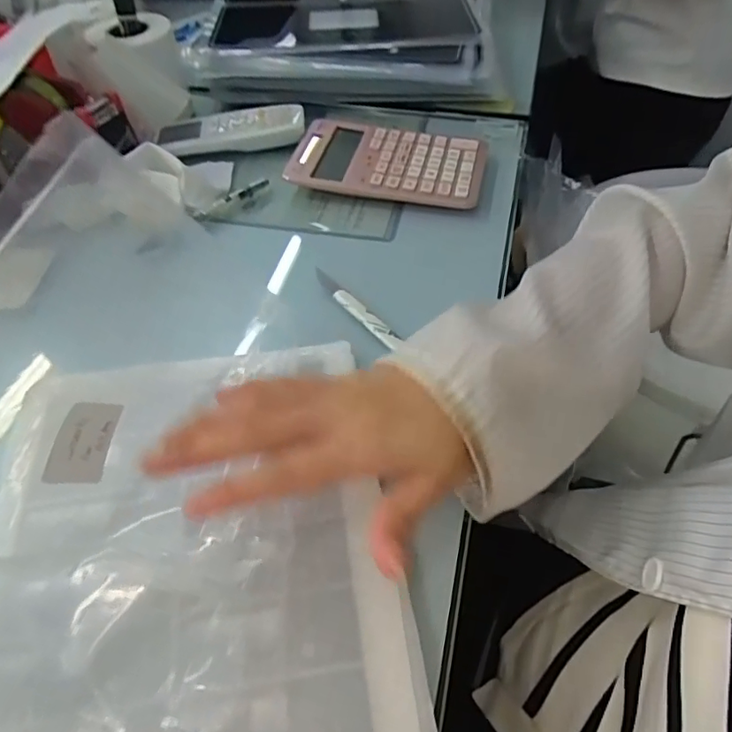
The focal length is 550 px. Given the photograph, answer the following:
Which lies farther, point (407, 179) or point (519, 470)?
point (407, 179)

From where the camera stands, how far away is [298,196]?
50.2 centimetres

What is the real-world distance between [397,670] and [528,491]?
114mm

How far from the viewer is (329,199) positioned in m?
0.499

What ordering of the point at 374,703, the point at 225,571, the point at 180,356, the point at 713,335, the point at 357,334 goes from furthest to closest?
1. the point at 180,356
2. the point at 357,334
3. the point at 713,335
4. the point at 225,571
5. the point at 374,703

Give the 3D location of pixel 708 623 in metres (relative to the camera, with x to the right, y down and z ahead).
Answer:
(0.154, 0.116, 0.246)

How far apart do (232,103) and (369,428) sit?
51.1 centimetres

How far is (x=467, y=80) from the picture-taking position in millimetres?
541

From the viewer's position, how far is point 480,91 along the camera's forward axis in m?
0.552

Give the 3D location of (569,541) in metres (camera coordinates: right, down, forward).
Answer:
(0.135, 0.116, 0.361)

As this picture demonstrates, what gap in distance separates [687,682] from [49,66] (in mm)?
731

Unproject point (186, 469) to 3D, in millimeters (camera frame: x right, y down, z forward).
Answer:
(-81, 47, 246)

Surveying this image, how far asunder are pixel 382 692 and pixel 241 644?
6.9 centimetres

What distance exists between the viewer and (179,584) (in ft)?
0.911

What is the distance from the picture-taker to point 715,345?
331 mm

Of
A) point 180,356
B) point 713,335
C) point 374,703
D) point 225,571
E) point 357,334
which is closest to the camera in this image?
point 374,703

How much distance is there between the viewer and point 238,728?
0.239 m

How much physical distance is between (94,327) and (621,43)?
96.9cm

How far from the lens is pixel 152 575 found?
0.281m

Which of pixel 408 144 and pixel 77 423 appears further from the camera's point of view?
pixel 408 144

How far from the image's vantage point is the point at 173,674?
0.831 feet

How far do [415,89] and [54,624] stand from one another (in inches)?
21.35
